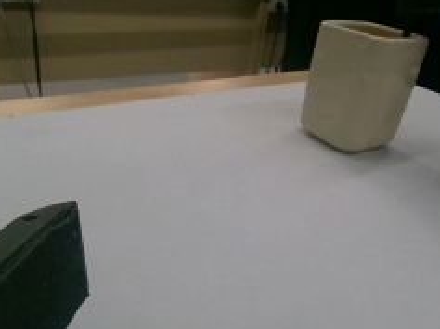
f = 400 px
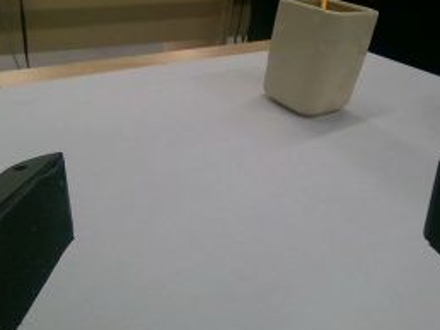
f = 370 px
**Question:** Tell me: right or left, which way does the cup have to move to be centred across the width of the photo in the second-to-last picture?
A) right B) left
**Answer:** B

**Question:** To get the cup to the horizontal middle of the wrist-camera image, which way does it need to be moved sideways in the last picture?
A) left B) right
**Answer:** A

